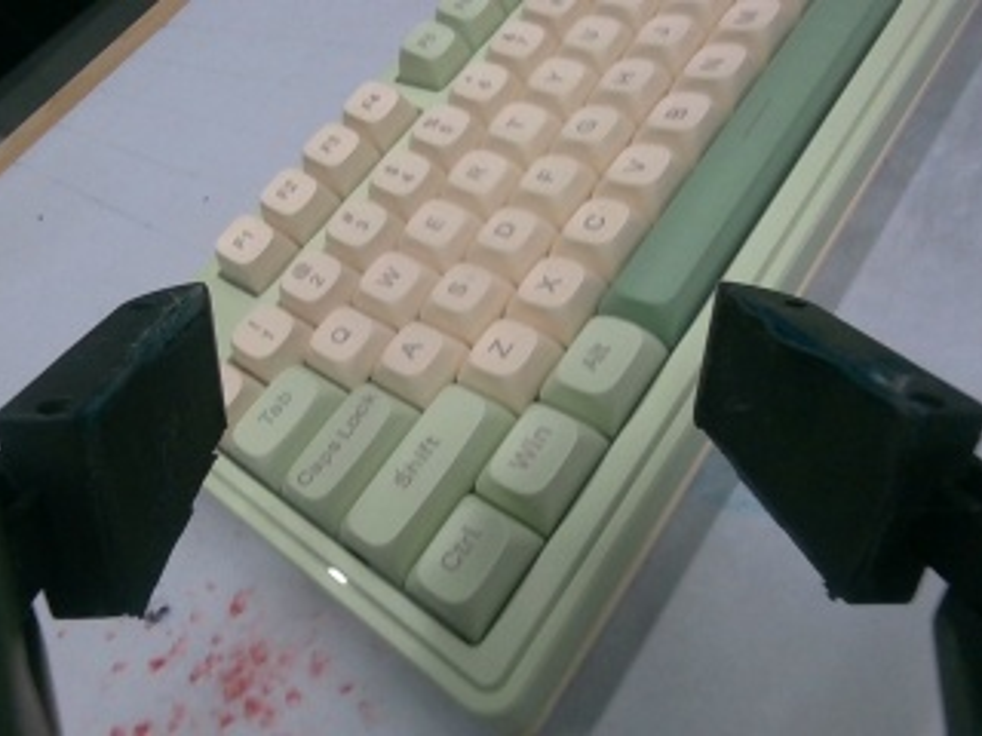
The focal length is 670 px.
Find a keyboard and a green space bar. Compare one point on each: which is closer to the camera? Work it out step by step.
Keyboard: at (599, 154), depth ≈ 16.5 cm
Green space bar: at (658, 292), depth ≈ 13.7 cm
Comparison: 13.7 < 16.5
Closer: green space bar
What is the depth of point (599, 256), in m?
0.147
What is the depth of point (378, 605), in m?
0.129
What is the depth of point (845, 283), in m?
0.153
